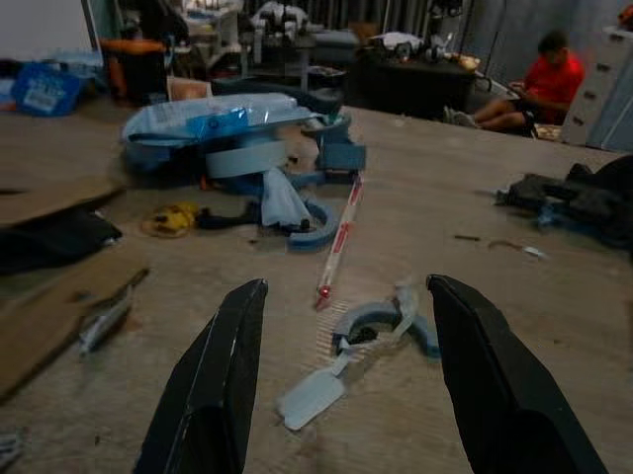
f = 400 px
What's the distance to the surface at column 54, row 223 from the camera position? 29.3 cm.
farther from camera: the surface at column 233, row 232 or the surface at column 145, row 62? The surface at column 145, row 62.
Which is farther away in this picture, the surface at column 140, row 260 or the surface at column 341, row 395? The surface at column 140, row 260.
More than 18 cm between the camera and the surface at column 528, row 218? Yep.
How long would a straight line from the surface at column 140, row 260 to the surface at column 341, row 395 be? 17.5 cm.
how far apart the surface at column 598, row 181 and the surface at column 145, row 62 54.7 cm.
